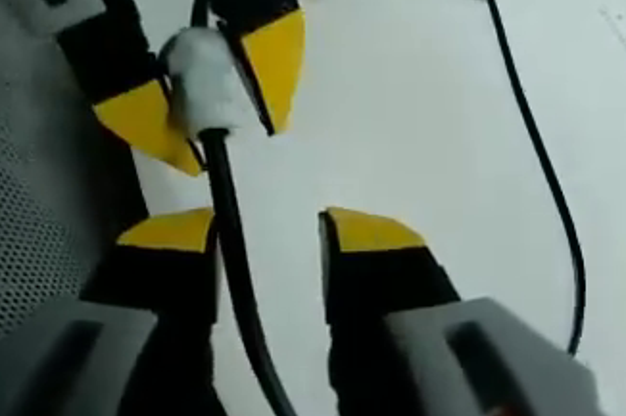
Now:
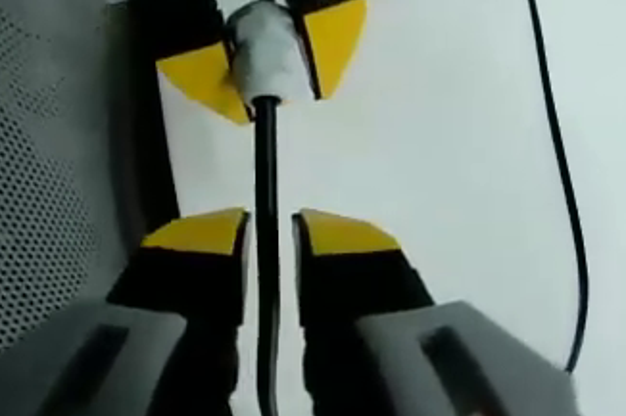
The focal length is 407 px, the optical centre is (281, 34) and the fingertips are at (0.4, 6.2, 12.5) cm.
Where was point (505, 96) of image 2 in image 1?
[469, 88]
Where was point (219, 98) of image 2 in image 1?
[166, 144]
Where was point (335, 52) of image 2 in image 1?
[280, 76]
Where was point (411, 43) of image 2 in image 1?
[368, 54]
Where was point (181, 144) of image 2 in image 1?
[149, 184]
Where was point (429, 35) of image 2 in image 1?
[385, 44]
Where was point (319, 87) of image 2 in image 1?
[269, 117]
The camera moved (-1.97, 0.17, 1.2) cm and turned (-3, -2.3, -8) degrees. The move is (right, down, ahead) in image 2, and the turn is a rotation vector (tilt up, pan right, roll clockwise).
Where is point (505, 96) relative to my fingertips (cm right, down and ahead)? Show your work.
Same point in image 1: (469, 88)
Lens distortion: too large to triangulate
Depth by eye ≈ 28.5 cm
Right of the camera ≈ 17.9 cm
Down from the camera ≈ 4.9 cm
Offset = (right, down, depth) − fingertips = (17.9, 4.9, 28.5) − (0.4, 6.2, 12.5) = (17.5, -1.3, 16.0) cm
If I closed now, would that point be between the fingertips? no
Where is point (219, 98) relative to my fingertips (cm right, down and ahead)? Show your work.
Same point in image 1: (166, 144)
Lens distortion: too large to triangulate
Depth by eye ≈ 13.1 cm
Right of the camera = (x − centre x) × depth ÷ focal length = (219 − 281) × 13.1 ÷ 407 = -2.0 cm
Down from the camera = (y − centre y) × depth ÷ focal length = (98 − 34) × 13.1 ÷ 407 = 2.1 cm
Offset = (right, down, depth) − fingertips = (-2.0, 2.1, 13.1) − (0.4, 6.2, 12.5) = (-2.4, -4.1, 0.6) cm
If I closed now, would that point be between the fingertips? no
